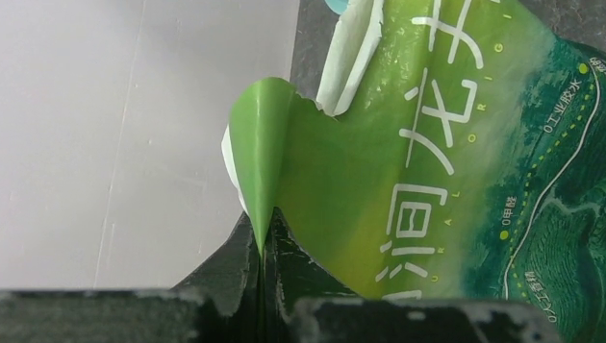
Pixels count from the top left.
> Which lies at the greater depth: pixel (108, 43) or pixel (605, 25)? Answer in JSON.
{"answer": "pixel (108, 43)"}
> In this image, which is closer: pixel (159, 23) or pixel (43, 138)? Answer in JSON.
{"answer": "pixel (43, 138)"}
> Pixel (42, 184) and pixel (212, 38): how much farther off is the second one in centimetres? Roughly is fine. Answer in JSON.
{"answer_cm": 13}
> depth of pixel (531, 235)
I need it in centimetres. Roughly is fine. Answer in JSON.
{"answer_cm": 21}
